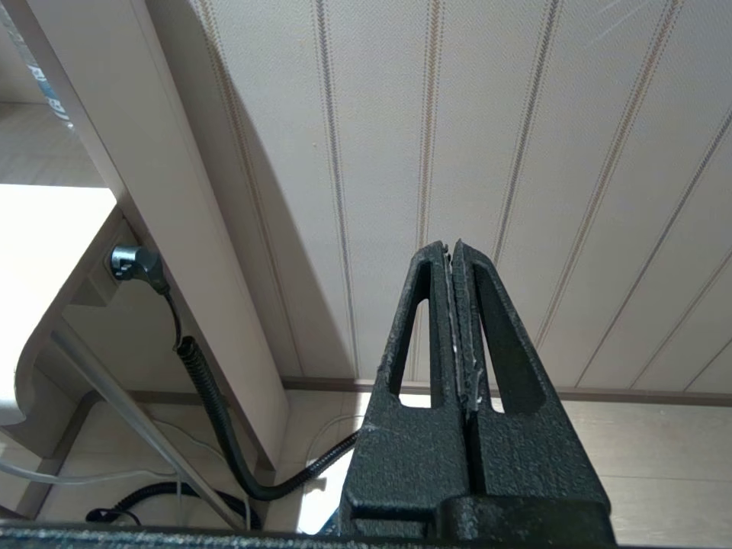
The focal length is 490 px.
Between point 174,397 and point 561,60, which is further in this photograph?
point 174,397

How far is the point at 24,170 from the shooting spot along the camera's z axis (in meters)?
0.521

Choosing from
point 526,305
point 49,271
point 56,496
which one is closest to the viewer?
point 49,271

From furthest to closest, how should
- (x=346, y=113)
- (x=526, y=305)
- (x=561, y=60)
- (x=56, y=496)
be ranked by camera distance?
(x=56, y=496)
(x=526, y=305)
(x=346, y=113)
(x=561, y=60)

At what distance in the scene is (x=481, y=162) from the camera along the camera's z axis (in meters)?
0.634

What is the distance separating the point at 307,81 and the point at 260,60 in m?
0.057

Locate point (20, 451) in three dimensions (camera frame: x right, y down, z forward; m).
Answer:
(-0.725, 0.372, 1.085)

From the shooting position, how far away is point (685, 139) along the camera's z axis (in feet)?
1.833

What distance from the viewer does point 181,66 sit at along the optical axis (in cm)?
59.1

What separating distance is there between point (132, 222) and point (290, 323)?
1.714ft

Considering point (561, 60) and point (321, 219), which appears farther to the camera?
point (321, 219)

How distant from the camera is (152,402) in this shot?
1194mm

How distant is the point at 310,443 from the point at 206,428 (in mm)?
243

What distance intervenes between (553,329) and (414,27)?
599mm

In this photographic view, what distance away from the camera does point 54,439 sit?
109.2 cm

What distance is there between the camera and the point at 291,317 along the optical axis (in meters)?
0.977

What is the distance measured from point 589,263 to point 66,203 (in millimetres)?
681

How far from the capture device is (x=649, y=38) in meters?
0.484

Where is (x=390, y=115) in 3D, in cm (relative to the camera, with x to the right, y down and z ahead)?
(3.0, -19.6, 60.4)

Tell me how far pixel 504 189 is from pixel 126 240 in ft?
1.508

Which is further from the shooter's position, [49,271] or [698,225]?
[698,225]

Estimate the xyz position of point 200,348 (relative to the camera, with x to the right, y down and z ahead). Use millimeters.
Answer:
(-206, 93, 633)

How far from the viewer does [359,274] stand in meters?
0.848
